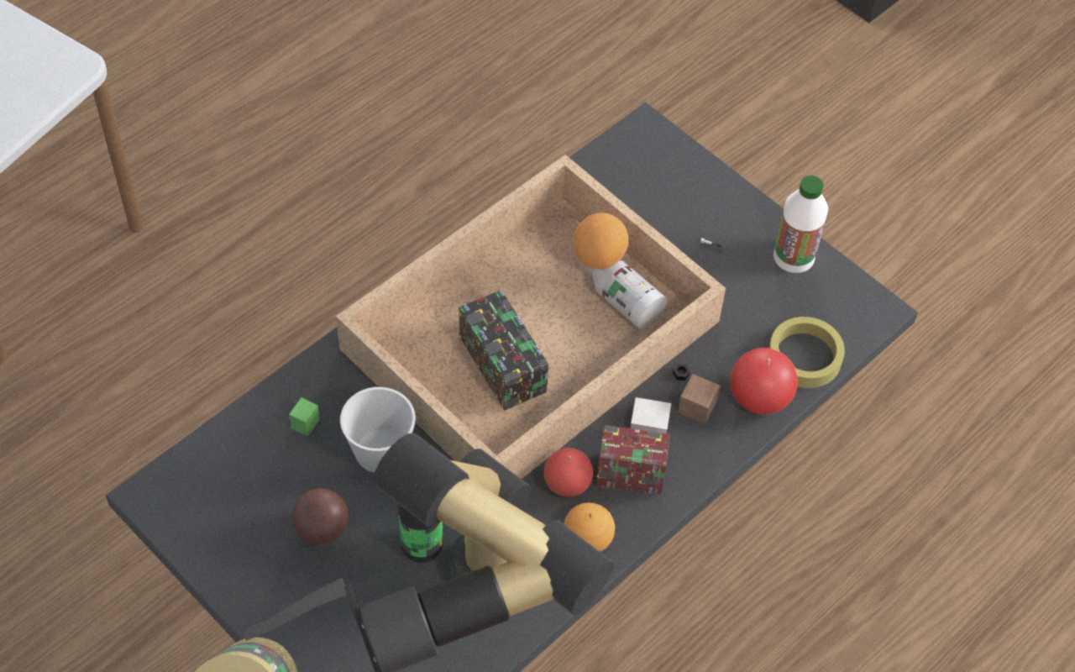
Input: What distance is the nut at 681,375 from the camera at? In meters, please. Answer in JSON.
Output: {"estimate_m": 2.24}
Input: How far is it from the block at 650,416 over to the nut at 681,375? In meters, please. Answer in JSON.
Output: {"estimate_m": 0.08}
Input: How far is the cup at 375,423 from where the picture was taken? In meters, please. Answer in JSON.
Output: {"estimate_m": 2.18}
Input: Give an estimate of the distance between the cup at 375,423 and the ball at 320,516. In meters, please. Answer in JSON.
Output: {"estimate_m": 0.17}
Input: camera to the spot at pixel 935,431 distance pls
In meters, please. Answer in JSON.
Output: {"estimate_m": 3.23}
